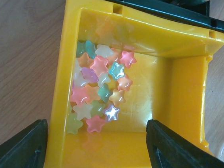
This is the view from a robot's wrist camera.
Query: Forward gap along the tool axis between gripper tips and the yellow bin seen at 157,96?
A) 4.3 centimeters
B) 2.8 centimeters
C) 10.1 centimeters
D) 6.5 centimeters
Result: C)
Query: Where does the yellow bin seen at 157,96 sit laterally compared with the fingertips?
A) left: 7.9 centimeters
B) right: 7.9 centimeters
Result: B)
